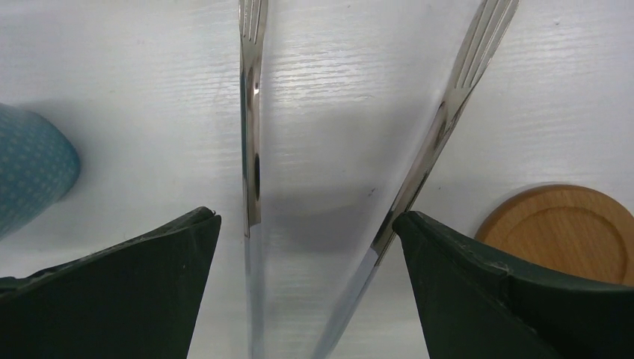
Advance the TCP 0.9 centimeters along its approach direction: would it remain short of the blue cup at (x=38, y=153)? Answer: yes
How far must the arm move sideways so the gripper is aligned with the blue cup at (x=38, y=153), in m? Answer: 0.13 to the left
